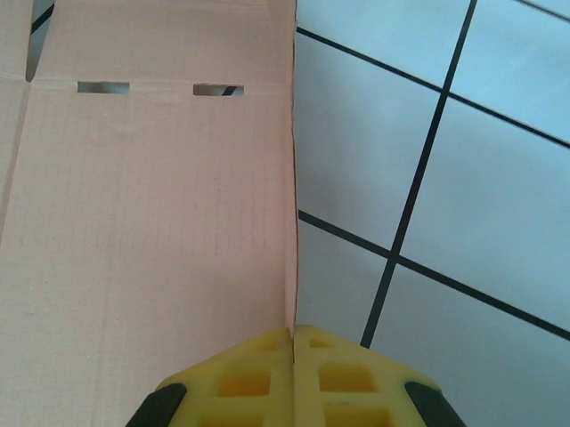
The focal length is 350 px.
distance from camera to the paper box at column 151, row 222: 5.3 inches
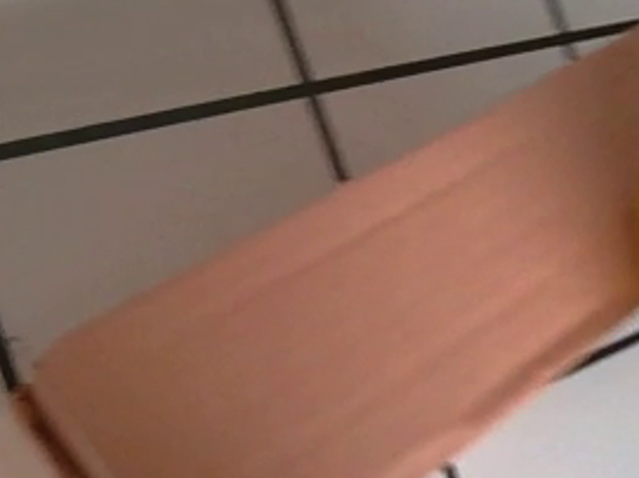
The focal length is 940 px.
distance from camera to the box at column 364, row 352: 5.2 inches
